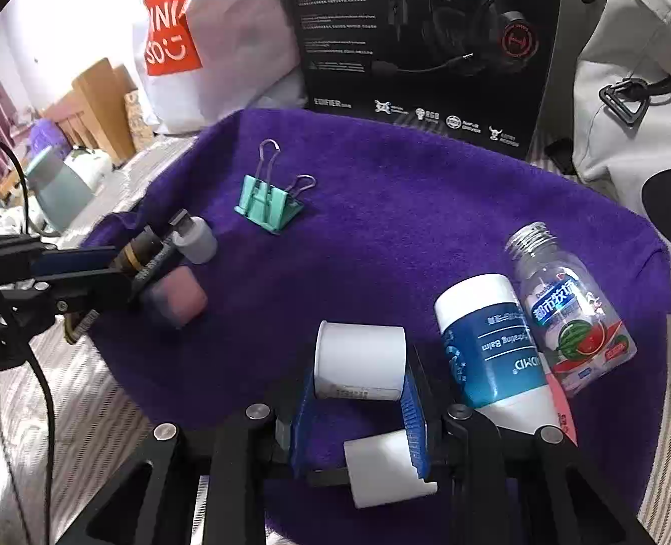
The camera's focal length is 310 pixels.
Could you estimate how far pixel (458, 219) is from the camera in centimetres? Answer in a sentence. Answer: From the look of it, pixel (458, 219) is 16.8 cm from the camera.
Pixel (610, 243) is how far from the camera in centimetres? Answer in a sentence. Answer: From the viewpoint of this photo, pixel (610, 243) is 12.3 cm away.
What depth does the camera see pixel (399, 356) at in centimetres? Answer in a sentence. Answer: Relative to the camera, pixel (399, 356) sits at a depth of 10.0 cm.
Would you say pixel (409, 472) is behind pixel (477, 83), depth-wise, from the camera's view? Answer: No.
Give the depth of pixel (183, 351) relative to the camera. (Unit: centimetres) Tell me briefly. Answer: Looking through the camera, pixel (183, 351) is about 14.9 cm away.
